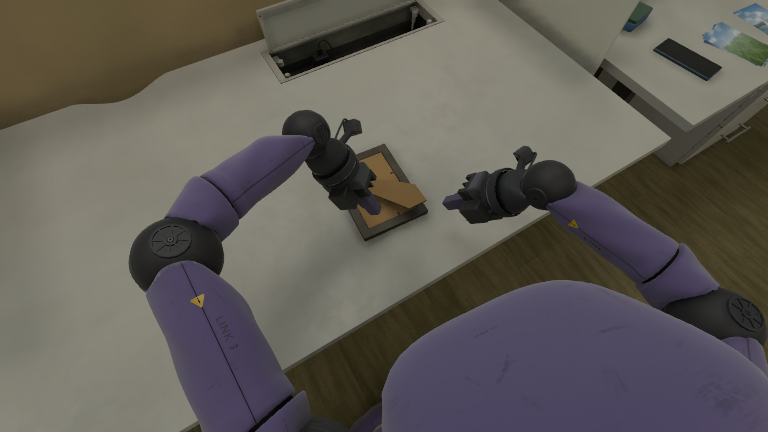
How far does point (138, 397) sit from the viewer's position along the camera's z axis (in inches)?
22.29

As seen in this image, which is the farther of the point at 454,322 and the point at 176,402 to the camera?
the point at 176,402

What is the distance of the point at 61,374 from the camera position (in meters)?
0.581

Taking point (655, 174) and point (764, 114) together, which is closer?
point (655, 174)

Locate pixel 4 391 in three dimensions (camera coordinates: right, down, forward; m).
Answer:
(-0.585, 0.271, 0.569)

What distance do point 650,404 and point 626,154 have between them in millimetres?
865

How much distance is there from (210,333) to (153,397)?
0.377 meters

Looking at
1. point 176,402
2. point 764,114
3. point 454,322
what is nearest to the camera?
point 454,322

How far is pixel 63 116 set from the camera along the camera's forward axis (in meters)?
0.844

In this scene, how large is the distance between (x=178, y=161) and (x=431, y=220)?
0.548 metres

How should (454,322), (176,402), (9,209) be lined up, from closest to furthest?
(454,322) → (176,402) → (9,209)

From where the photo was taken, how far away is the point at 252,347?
0.319 meters

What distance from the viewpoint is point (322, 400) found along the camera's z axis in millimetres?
1236

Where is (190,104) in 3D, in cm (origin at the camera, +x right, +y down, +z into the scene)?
(-45.4, -26.1, 86.5)

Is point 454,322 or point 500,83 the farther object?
point 500,83

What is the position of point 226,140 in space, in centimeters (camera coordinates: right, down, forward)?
(-34.7, -16.6, 81.3)

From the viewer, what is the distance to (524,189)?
46.6 centimetres

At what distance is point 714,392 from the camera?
0.298ft

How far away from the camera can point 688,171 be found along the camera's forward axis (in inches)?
67.08

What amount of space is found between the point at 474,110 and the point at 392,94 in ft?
0.648

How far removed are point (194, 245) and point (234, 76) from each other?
70.6 cm

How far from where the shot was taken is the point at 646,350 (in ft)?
0.347

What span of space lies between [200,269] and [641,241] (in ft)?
1.502
